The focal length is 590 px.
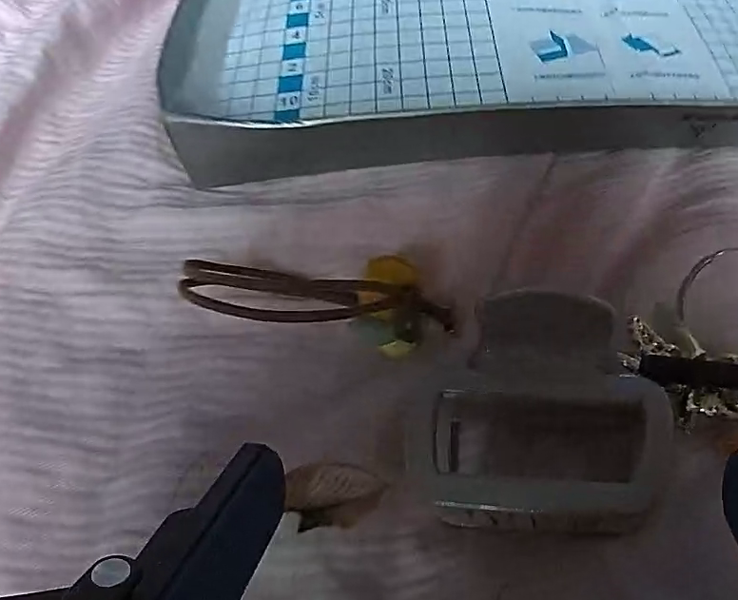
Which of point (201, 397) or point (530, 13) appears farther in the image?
point (530, 13)

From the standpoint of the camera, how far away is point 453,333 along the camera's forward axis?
0.16 m

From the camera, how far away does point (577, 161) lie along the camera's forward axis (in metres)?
0.19

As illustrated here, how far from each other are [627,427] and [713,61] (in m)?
0.18

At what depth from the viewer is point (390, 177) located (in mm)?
191

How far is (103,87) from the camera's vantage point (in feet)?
0.72

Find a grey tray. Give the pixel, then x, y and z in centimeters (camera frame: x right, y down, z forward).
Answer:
(439, 144), at (2.2, -5.0, 18.1)

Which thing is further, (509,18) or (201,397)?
(509,18)

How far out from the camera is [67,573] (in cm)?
11.8

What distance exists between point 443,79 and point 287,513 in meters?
0.17

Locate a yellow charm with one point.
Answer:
(390, 273)

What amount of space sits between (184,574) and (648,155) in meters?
0.19

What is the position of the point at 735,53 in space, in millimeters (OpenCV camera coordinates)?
(160, -114, 208)

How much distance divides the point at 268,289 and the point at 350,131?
5.3 cm

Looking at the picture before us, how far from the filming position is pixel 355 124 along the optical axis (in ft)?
0.56

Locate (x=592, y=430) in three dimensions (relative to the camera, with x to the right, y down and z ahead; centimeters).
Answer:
(5.3, 3.2, 13.1)

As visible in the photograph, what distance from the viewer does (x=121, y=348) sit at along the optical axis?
0.530ft

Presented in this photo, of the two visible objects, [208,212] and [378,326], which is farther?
[208,212]

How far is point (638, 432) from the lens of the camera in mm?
122
